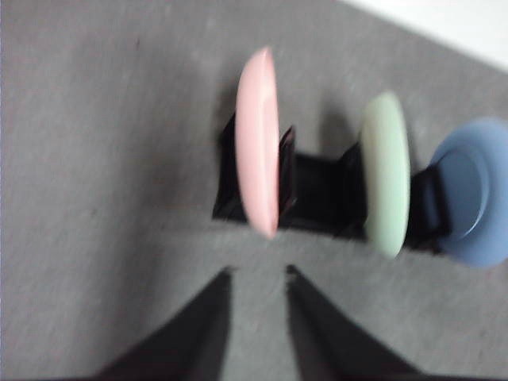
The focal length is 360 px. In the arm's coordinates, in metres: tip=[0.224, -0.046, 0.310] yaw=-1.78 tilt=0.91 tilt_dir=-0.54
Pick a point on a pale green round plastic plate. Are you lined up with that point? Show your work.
Pale green round plastic plate: pixel (383, 135)
Going straight down, the gripper lands at: (150, 346)
Error right in the image ~ 0.185 m
Error up in the image ~ 0.193 m
Image right, in the arm's axes = (cos(yaw), sin(yaw)) = (cos(-1.78), sin(-1.78)) = (-0.208, -0.978)
Image up, in the arm's axes = (-sin(yaw), cos(yaw)) = (0.978, -0.208)
Move = error right * image right + error up * image up = 0.185 * (-0.208, -0.978) + 0.193 * (0.978, -0.208) = (0.150, -0.221) m
New position = tip + move = (0.224, -0.046) + (0.150, -0.221) = (0.374, -0.267) m
Length of the move = sqrt(0.150**2 + (-0.221)**2) = 0.267 m
Lined up (within 0.02 m)? 0.267 >= 0.02, so no
